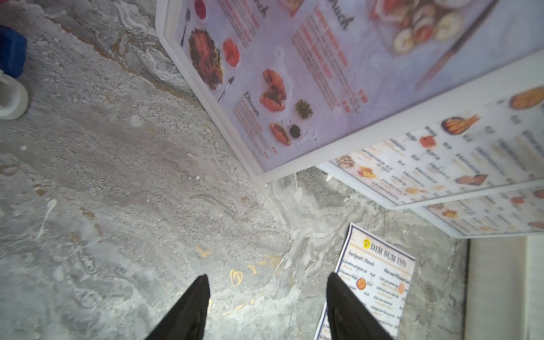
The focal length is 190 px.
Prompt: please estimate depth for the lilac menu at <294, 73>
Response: approx. 0.124 m

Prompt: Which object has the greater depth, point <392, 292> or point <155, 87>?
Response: point <392, 292>

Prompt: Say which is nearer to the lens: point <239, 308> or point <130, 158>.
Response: point <130, 158>

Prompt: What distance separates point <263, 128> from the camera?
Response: approx. 0.163 m

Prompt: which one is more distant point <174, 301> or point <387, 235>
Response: point <387, 235>

